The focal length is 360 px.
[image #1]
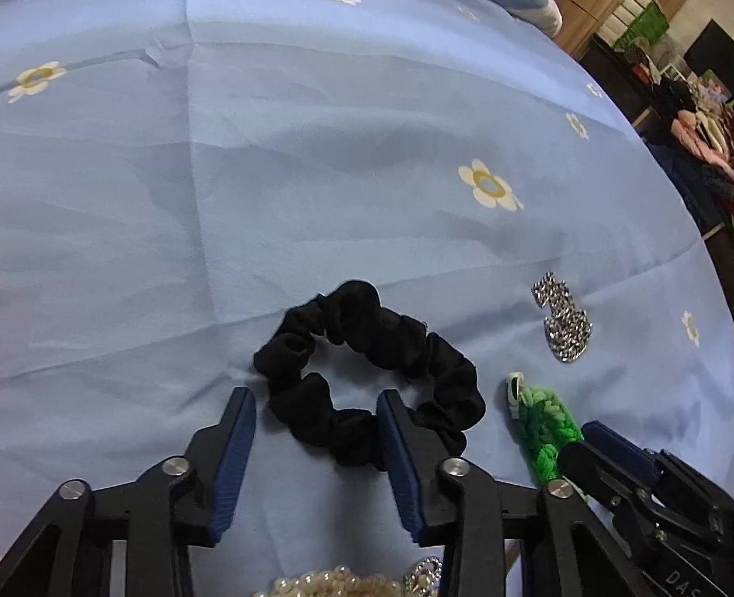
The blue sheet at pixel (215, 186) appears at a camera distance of 14.8 cm.
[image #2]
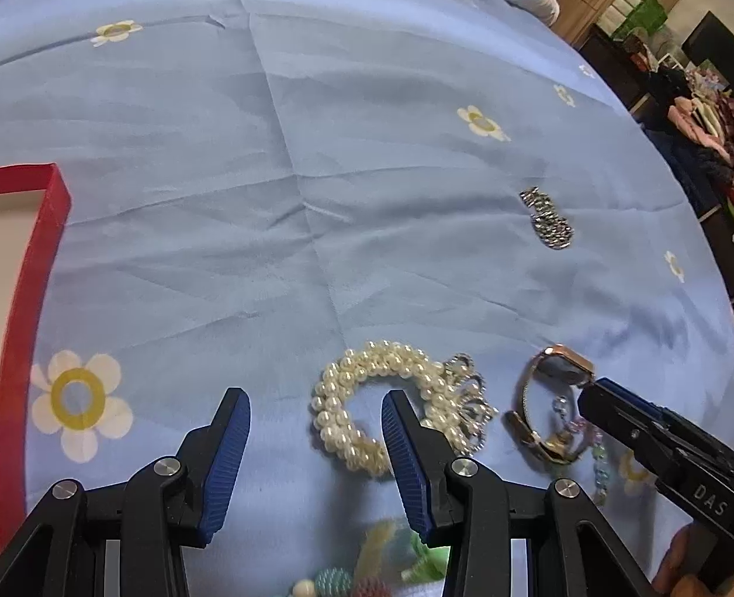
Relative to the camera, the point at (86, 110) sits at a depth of 15.2 cm.
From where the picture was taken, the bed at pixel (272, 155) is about 18.1 cm away.
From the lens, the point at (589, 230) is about 27.8 cm away.
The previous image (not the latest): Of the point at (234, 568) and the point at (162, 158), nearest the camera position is the point at (234, 568).
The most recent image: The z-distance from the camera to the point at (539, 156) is 29.5 cm.
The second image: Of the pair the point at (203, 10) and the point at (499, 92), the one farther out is the point at (499, 92).
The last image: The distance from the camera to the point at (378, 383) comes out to 15.0 cm.
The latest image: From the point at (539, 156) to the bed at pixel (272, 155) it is 25.0 cm.
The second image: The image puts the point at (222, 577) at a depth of 9.5 cm.
